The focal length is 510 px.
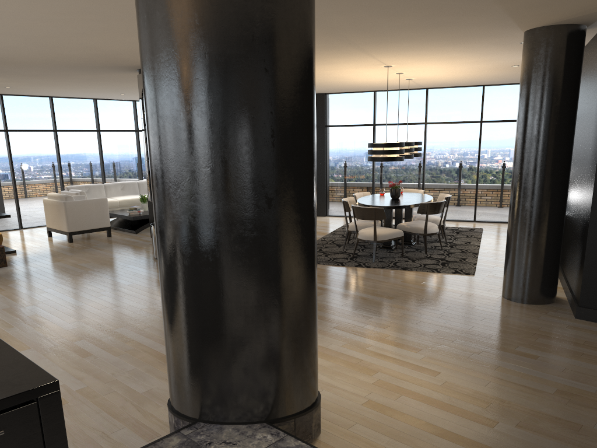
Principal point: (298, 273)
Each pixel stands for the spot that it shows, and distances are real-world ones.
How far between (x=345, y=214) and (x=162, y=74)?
593 centimetres

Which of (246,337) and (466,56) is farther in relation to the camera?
(466,56)

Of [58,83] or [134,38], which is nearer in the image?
[134,38]

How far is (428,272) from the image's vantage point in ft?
22.6

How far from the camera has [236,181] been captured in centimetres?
251

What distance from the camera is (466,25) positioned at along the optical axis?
4764mm

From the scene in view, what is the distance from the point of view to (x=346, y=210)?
8155 millimetres

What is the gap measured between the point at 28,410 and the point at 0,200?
35.6ft

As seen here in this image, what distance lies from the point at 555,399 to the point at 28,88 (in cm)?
995

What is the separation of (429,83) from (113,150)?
290 inches

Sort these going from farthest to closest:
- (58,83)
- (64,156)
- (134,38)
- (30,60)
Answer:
1. (64,156)
2. (58,83)
3. (30,60)
4. (134,38)

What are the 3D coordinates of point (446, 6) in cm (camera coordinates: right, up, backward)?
(117, 211, -407)

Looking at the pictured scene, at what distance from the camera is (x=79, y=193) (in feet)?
35.7

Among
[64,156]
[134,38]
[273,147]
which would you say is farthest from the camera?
[64,156]

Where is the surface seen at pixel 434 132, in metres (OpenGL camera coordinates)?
(2.85, 2.94, -10.78)

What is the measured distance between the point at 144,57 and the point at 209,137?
20.5 inches

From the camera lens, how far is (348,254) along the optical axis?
797cm

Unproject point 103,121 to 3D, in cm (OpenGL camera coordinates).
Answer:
(-453, 352, -1196)

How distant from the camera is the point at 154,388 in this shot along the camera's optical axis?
375 cm

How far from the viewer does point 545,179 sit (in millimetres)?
5137

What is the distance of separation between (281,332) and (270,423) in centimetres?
52

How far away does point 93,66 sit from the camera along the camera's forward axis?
272 inches

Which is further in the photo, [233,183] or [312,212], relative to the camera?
[312,212]
